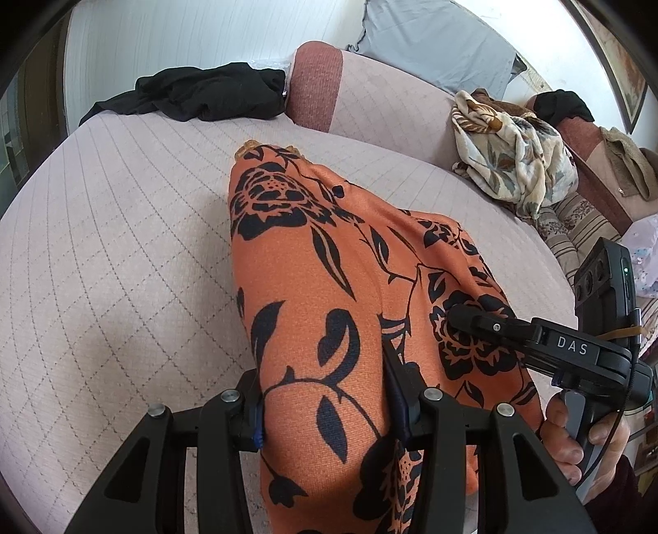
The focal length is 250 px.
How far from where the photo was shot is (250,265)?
0.318ft

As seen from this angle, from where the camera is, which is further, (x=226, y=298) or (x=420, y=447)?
(x=226, y=298)

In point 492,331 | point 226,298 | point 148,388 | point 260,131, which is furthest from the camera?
point 260,131

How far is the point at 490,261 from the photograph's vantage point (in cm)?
36.1

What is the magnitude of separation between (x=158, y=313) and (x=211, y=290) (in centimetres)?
4.6

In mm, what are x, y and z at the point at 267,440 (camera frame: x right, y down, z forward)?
(-19, 50, 68)

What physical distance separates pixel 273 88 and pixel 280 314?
1.694 ft

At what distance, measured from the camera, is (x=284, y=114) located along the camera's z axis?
1.517 feet

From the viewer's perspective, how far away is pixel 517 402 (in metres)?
0.132

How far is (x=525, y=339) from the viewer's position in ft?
0.419

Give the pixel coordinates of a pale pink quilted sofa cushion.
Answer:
(103, 267)

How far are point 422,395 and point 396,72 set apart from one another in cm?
69.7

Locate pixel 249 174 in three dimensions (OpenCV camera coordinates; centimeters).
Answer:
(-4.6, -6.4, 13.4)

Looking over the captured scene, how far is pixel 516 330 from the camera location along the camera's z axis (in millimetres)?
135

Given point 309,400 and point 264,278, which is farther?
point 264,278

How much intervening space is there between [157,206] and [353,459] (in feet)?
0.897

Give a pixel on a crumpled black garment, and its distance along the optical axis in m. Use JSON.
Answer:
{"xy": [198, 95], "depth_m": 0.312}

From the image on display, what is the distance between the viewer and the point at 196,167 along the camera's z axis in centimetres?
26.7

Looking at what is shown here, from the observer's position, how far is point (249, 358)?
0.161 metres
